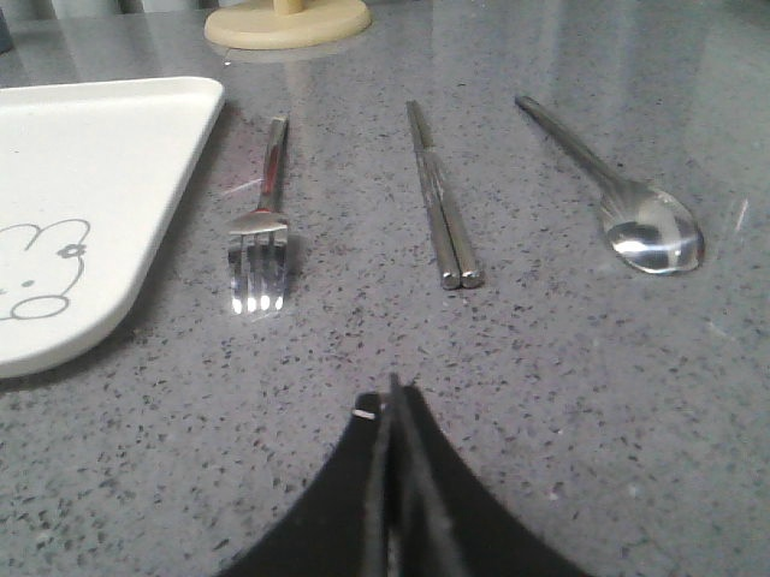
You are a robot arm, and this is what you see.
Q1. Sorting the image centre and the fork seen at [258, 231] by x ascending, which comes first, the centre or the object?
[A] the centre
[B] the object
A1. [B]

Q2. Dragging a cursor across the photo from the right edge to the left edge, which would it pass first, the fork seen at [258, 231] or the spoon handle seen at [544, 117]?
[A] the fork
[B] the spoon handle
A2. [B]

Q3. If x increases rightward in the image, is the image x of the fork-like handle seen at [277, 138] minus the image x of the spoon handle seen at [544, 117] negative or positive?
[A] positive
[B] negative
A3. [B]

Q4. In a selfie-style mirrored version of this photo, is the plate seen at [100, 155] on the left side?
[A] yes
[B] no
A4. [B]

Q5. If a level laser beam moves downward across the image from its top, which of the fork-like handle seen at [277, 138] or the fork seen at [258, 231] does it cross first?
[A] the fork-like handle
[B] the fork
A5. [A]

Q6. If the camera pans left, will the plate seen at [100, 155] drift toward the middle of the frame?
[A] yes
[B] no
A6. [A]

